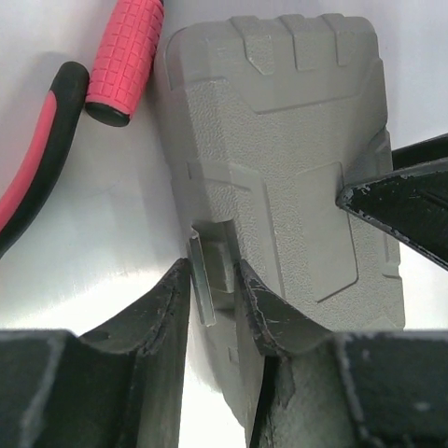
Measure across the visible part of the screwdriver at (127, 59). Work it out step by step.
Real span ~ 2.2 cm
Endpoints: (97, 52), (150, 66)
Span in pixels = sqrt((150 - 97)**2 + (66 - 52)**2) = 55 px
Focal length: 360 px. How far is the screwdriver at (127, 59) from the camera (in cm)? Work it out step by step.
Distance from the camera = focal length * real span / span in pixels = 360 * 2.2 / 55 = 14.4 cm
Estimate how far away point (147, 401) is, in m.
0.057
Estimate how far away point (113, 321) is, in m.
0.086
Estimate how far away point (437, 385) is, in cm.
3.1
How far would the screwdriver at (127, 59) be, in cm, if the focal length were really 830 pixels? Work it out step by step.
Distance from the camera = focal length * real span / span in pixels = 830 * 2.2 / 55 = 33.2 cm
